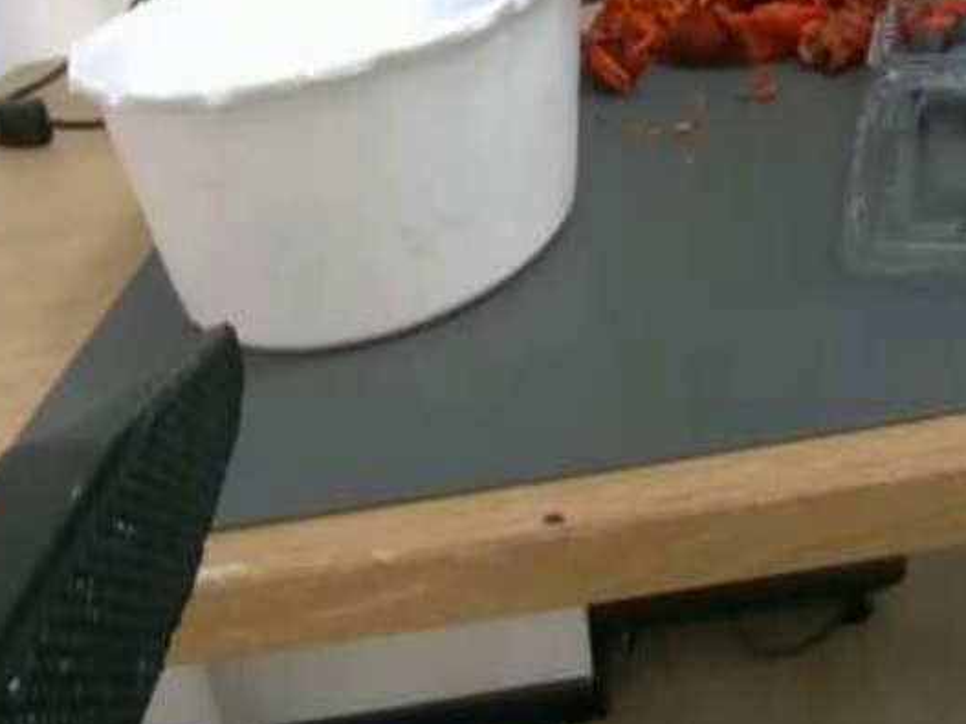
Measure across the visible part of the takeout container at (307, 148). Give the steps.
Actual size ≈ 17.6 cm
Edge pixels: (136, 194), (576, 78)
Size in the image = √((576 - 136)² + (194 - 78)²) = 455 px
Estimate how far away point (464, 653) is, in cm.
114.9
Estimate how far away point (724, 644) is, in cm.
122.7
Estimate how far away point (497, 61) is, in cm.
32.2
